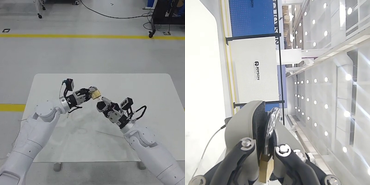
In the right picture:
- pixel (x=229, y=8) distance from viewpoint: 2.90 m.
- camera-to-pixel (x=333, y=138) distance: 5.80 m.
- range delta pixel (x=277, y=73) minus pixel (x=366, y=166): -1.25 m.
